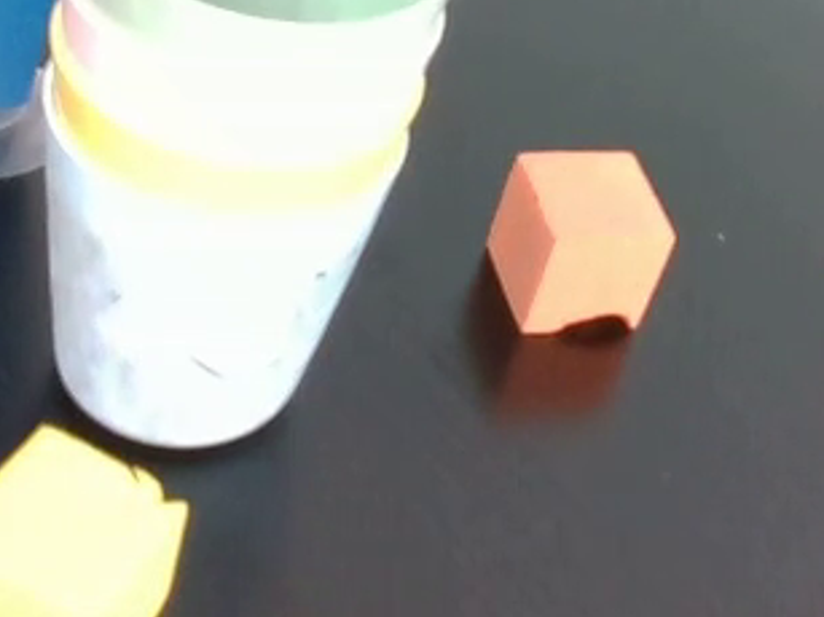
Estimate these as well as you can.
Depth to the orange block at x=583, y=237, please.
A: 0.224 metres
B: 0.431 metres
B: 0.431 metres
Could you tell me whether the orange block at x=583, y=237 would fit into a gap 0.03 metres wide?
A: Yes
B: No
B: No
